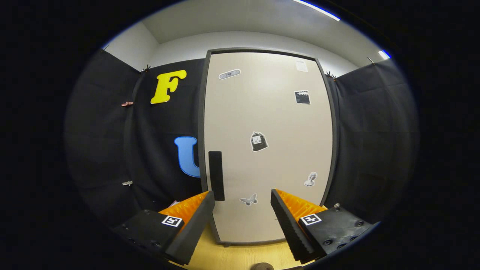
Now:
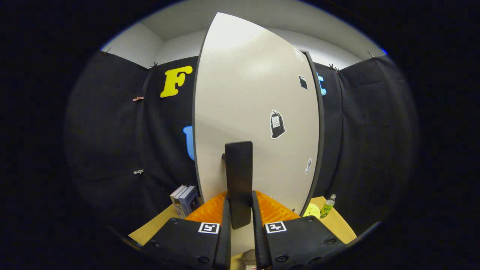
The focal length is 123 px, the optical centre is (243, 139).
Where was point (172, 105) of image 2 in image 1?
[163, 113]
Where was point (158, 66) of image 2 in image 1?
[150, 70]
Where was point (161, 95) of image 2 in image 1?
[151, 101]
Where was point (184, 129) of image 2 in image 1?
[176, 140]
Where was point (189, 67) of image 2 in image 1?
[183, 72]
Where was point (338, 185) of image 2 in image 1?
[336, 196]
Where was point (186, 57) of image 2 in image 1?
[180, 60]
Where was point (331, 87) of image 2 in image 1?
hidden
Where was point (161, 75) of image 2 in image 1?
[153, 79]
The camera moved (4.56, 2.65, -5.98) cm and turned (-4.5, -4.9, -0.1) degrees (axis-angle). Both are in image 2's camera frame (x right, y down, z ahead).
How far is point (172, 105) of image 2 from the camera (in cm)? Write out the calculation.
Match in image 1: (163, 113)
Lens distortion: too large to triangulate
Depth by eye ~ 81.8 cm
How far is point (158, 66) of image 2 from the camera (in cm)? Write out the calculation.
Match in image 1: (150, 70)
Lens distortion: too large to triangulate
Depth by eye ~ 78.9 cm
